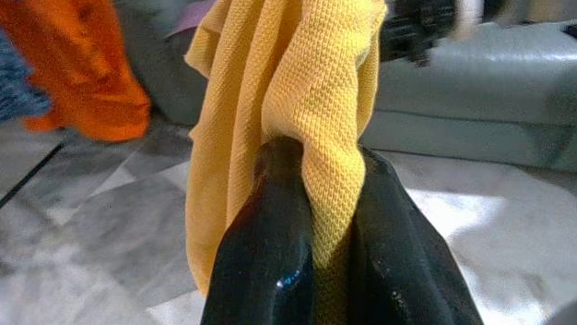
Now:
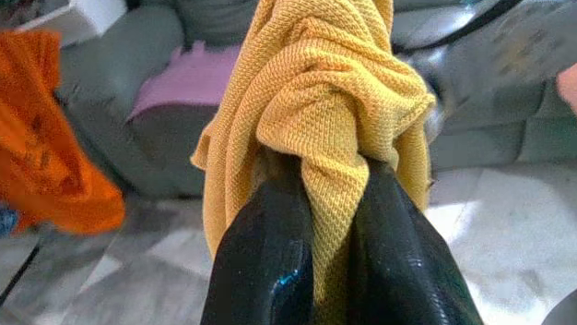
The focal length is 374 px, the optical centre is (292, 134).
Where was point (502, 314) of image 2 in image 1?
[498, 310]
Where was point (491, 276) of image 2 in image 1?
[495, 272]
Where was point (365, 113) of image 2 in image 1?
moved
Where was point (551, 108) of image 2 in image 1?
out of view
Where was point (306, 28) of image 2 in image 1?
moved
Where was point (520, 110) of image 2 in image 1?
[571, 113]
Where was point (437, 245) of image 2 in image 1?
on the gripper
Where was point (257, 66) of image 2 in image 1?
moved
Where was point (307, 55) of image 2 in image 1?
moved
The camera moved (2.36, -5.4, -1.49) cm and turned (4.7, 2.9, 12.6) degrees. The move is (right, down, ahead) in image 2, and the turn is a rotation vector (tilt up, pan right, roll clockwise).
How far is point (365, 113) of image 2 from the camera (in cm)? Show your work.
In image 1: it moved, so can't triangulate
Estimated depth ≈ 7.6 cm
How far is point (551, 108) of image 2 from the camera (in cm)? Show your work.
In image 1: out of view, so can't triangulate
Estimated depth ≈ 90.7 cm
